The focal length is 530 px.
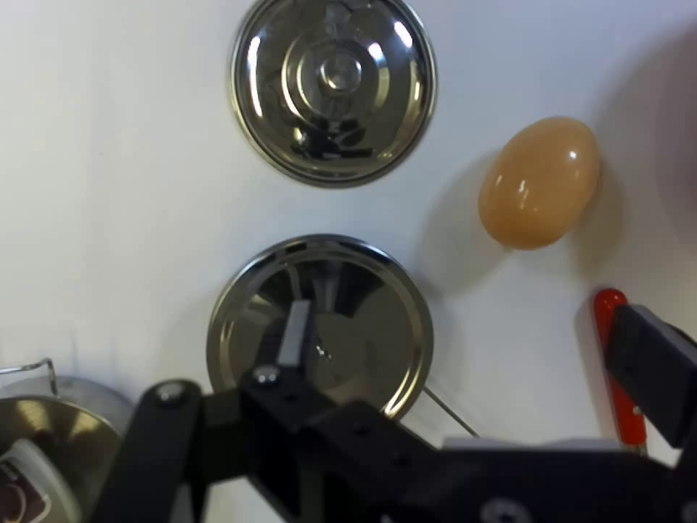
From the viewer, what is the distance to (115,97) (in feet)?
0.760

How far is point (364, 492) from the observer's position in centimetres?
8.4

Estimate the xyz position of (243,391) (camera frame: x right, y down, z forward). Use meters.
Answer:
(-0.022, 0.028, 0.114)

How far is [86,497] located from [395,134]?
0.225 meters

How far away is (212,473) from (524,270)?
0.651 ft

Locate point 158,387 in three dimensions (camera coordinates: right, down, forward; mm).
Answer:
(-39, 26, 110)

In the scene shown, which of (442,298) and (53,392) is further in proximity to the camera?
(442,298)

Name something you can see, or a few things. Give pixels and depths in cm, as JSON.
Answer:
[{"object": "brown egg", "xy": [539, 183], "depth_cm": 21.9}, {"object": "lid", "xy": [366, 311], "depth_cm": 23.6}]

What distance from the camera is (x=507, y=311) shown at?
0.270 metres

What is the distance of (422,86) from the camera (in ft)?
0.803

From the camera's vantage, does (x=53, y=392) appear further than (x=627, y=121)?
No

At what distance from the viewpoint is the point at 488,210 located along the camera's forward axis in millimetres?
237

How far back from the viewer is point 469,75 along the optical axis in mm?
248

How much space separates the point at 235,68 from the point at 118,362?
5.68 inches

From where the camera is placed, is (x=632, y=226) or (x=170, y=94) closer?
(x=170, y=94)

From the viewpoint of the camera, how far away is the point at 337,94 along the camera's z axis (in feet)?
0.783

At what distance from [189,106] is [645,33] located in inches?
8.57

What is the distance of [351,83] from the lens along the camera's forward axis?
23.9 cm
